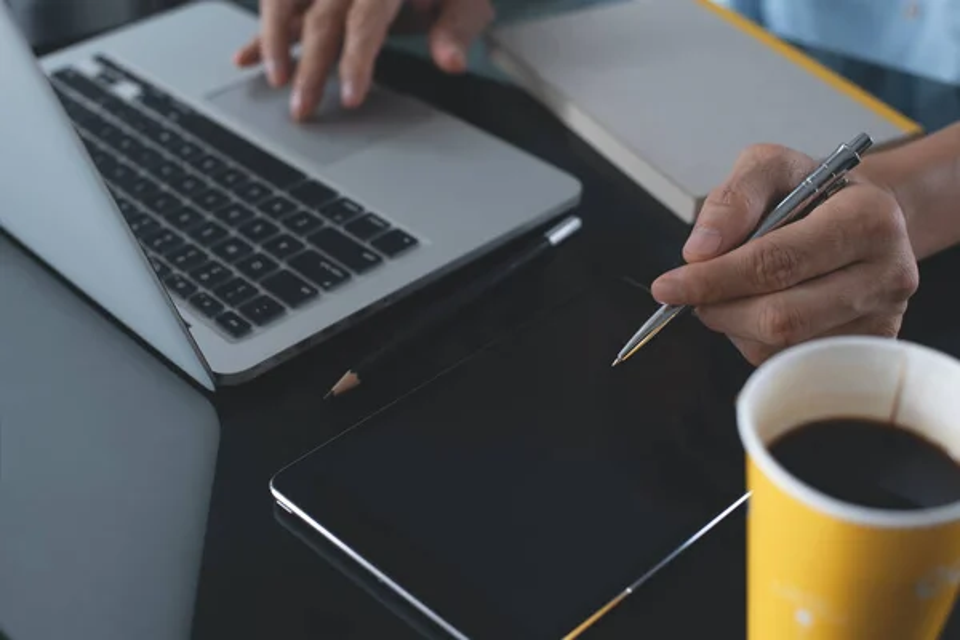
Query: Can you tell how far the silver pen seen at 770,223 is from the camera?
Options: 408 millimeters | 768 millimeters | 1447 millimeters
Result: 768 millimeters
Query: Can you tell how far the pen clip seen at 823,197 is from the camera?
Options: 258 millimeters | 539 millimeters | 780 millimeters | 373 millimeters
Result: 780 millimeters
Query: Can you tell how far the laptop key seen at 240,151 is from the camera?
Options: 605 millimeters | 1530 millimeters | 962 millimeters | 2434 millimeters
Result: 962 millimeters
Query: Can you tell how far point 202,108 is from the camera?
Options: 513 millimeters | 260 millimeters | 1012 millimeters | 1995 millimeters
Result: 1012 millimeters
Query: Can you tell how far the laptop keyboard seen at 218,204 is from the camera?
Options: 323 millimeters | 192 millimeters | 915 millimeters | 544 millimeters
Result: 915 millimeters
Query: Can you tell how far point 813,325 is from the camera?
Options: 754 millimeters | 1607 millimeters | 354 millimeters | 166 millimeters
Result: 754 millimeters
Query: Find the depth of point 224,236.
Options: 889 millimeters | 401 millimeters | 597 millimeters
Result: 889 millimeters
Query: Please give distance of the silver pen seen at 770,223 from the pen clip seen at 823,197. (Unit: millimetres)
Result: 30 millimeters
